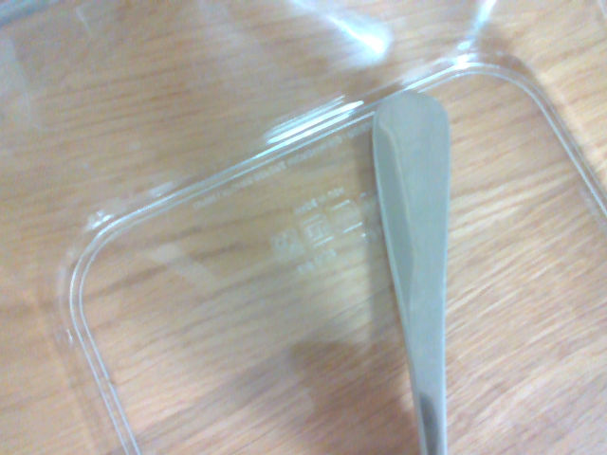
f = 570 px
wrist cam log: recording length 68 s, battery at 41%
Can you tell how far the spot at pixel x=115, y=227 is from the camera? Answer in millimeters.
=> 157
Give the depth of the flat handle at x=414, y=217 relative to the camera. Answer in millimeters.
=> 158
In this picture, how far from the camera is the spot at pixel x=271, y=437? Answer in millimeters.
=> 147
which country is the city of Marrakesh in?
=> Morocco
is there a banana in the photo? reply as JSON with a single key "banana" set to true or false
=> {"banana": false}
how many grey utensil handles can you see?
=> just one
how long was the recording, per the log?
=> 68 s
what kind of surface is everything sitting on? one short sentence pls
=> It's all on a light brown wood-grain surface.
